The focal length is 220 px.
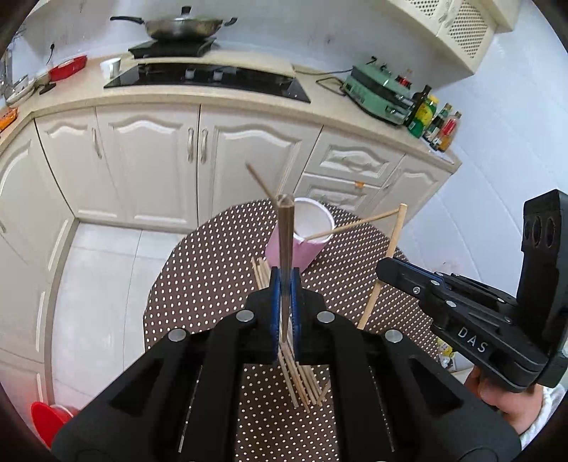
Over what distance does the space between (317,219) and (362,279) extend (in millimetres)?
165

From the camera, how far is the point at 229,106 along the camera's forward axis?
57.1cm

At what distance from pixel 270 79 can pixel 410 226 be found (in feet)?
3.685

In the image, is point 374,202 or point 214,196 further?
point 374,202

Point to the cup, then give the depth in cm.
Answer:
[305,242], 27.8 cm

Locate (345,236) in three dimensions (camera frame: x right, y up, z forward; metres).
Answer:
(0.128, -0.035, 0.454)

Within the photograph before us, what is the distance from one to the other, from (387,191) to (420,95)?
535mm

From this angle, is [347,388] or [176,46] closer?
[347,388]

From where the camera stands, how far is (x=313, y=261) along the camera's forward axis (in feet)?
1.289

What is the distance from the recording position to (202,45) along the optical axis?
0.530 meters

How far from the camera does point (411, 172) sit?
878 millimetres

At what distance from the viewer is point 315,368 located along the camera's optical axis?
0.269 meters

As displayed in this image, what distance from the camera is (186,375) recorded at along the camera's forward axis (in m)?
0.052

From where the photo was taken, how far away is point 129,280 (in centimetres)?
83.7

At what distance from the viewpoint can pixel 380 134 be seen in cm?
70.4

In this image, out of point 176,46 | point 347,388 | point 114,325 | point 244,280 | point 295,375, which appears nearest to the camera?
point 347,388

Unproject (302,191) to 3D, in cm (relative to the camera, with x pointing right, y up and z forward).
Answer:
(7.2, 11.8, 91.5)

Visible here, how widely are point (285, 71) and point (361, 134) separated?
34.5 cm
